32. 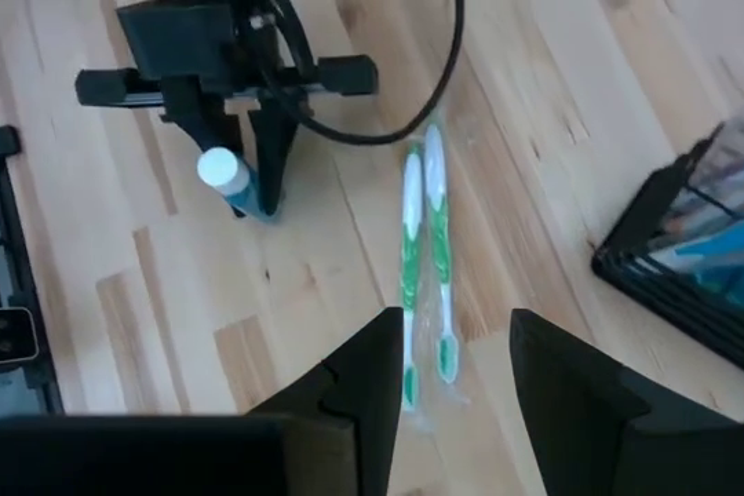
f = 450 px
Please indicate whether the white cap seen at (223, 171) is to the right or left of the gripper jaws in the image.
left
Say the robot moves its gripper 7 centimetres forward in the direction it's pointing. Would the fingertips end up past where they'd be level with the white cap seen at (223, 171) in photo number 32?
no
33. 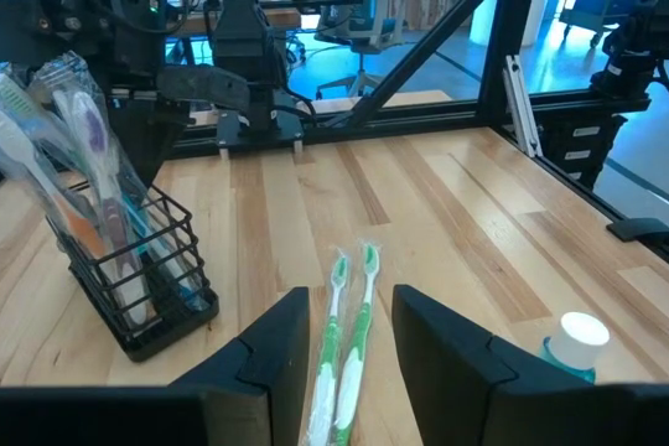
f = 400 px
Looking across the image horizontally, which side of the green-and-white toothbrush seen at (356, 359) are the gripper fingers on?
left
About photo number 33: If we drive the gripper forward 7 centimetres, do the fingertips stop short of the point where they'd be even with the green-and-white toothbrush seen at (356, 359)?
yes
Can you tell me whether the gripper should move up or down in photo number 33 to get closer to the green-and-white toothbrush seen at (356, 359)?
down
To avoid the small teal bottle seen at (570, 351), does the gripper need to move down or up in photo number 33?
up
